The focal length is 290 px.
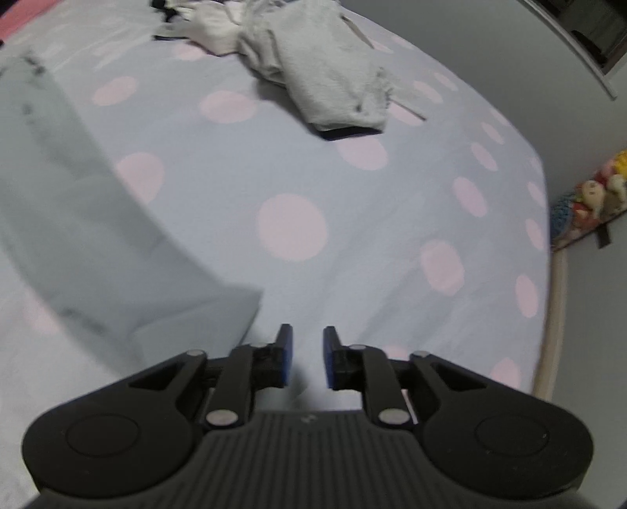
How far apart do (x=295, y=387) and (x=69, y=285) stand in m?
0.22

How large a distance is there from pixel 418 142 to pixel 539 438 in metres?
0.45

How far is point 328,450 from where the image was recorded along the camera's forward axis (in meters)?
0.05

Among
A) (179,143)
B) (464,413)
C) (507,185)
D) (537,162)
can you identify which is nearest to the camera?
(464,413)

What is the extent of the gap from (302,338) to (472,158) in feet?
1.49

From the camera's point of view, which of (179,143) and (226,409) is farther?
(179,143)

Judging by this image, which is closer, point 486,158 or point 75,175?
point 75,175

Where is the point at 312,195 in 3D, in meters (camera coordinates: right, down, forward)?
(-0.004, -0.075, 0.307)

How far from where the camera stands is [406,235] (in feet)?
1.09

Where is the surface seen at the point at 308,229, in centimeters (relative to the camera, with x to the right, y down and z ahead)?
(-0.7, -3.7, 29.1)

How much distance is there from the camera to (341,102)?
1.076 feet

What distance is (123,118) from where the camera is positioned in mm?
269

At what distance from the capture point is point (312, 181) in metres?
0.31

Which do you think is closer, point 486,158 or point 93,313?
point 93,313

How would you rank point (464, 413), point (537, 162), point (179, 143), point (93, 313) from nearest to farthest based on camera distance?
1. point (464, 413)
2. point (93, 313)
3. point (179, 143)
4. point (537, 162)

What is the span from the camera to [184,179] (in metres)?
0.27

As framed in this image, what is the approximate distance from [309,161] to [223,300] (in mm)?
188

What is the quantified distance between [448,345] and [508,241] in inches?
9.68

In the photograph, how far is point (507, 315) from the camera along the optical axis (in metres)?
0.35

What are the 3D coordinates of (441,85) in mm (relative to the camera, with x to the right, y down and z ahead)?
(306, -440, 564)

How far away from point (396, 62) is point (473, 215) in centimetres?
41.3

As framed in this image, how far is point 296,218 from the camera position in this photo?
291 mm

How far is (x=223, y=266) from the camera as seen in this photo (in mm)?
250
